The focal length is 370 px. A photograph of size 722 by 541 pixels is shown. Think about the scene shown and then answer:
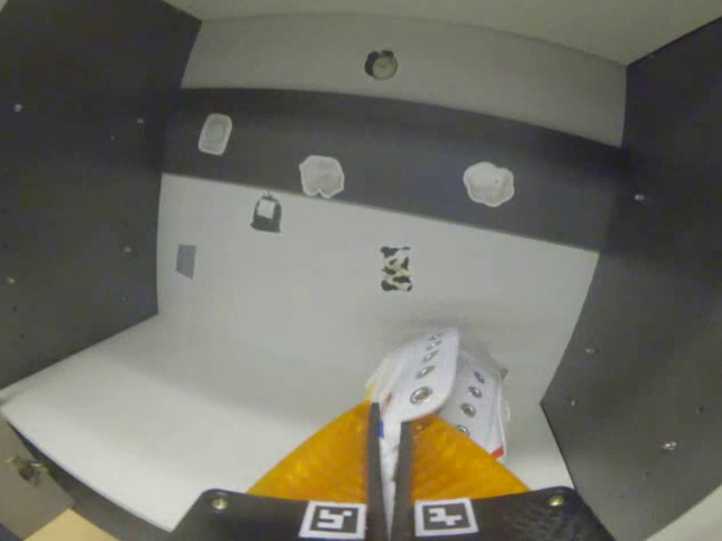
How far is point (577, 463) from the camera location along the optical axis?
227mm

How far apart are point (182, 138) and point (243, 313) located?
256 millimetres

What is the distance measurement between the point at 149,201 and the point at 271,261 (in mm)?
181

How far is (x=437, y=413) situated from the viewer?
13.1 centimetres

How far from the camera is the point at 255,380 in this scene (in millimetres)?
376

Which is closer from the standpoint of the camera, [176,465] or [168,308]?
[176,465]

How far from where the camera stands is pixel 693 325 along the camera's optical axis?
0.144 meters

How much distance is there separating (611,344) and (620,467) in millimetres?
123

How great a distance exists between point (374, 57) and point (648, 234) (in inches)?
12.52

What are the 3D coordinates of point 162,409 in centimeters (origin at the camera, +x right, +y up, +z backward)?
(-18.8, -15.0, -28.3)

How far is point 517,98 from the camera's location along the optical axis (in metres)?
0.301

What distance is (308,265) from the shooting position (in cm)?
39.9

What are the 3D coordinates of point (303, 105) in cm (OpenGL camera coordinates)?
(-6.3, 19.4, -34.1)

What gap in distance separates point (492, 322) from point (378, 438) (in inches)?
11.84

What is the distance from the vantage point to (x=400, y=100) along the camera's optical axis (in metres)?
0.324

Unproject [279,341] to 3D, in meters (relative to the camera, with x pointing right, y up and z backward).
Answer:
(-0.102, -0.100, -0.437)

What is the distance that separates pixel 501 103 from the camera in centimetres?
30.6

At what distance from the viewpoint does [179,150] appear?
382mm

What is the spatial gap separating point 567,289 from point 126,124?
522mm

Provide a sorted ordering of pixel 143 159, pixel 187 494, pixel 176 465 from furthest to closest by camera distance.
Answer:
1. pixel 143 159
2. pixel 176 465
3. pixel 187 494

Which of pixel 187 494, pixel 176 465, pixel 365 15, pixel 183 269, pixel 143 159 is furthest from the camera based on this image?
pixel 183 269

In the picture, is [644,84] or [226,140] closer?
[644,84]
